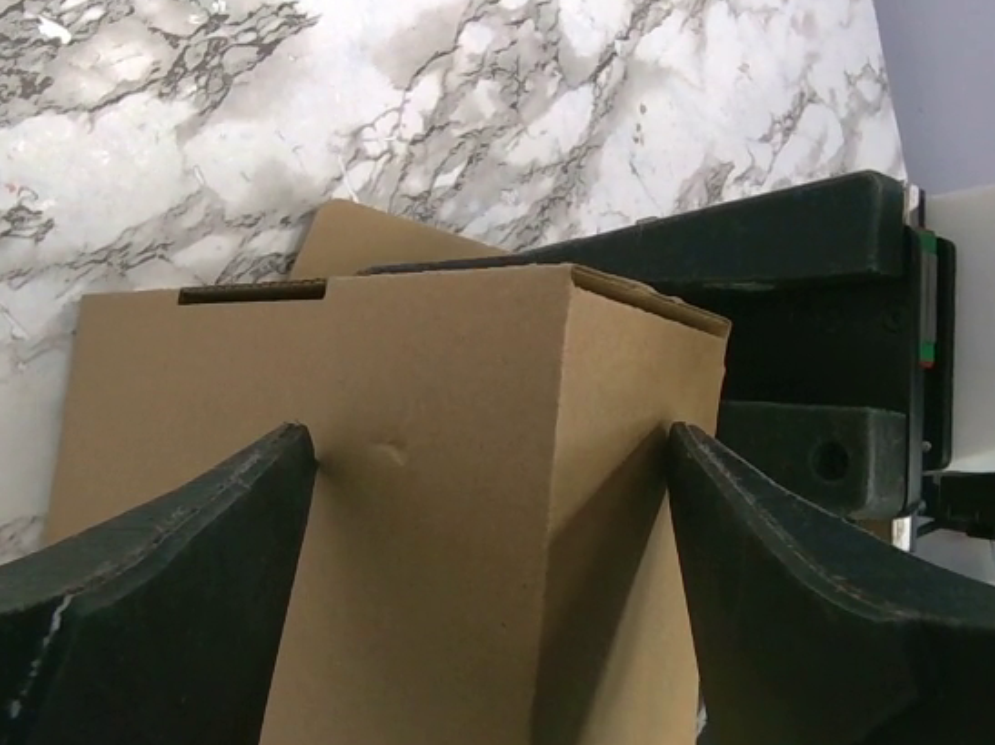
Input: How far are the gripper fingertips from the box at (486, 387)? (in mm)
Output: 26
